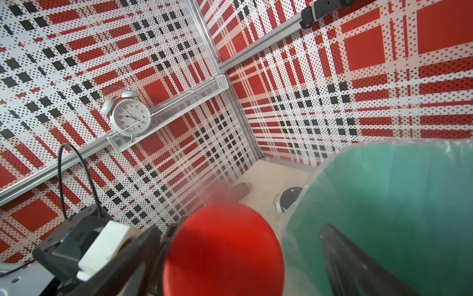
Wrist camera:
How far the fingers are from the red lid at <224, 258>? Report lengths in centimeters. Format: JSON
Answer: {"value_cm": 1.2}
